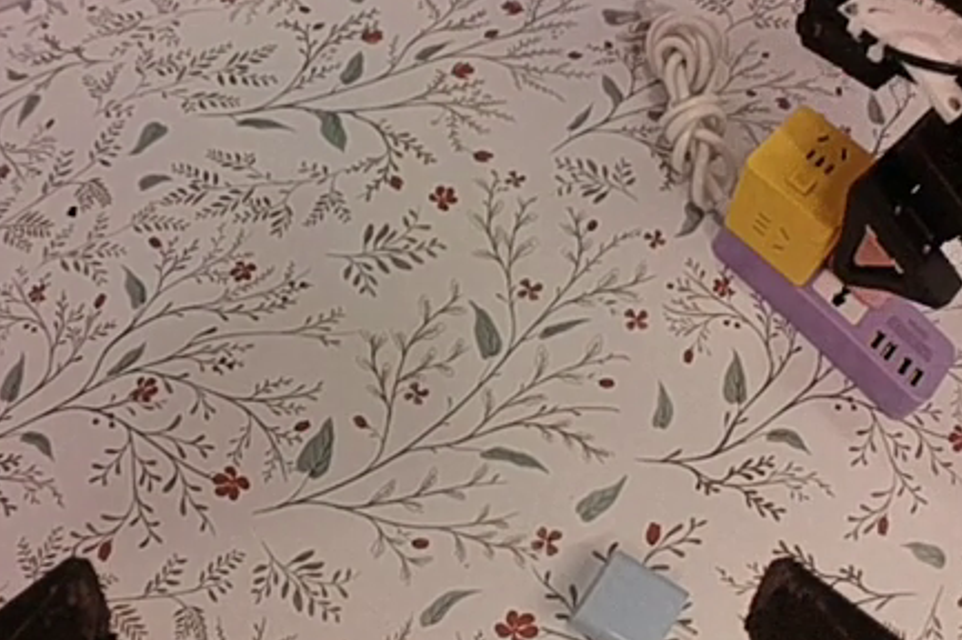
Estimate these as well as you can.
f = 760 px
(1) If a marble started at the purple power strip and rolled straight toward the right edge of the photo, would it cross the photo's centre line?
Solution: no
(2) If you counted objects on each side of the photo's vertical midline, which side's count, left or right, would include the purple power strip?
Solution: right
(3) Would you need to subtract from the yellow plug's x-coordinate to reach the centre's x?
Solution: yes
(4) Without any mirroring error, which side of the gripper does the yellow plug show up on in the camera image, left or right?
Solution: right
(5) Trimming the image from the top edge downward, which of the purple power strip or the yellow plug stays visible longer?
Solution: the purple power strip
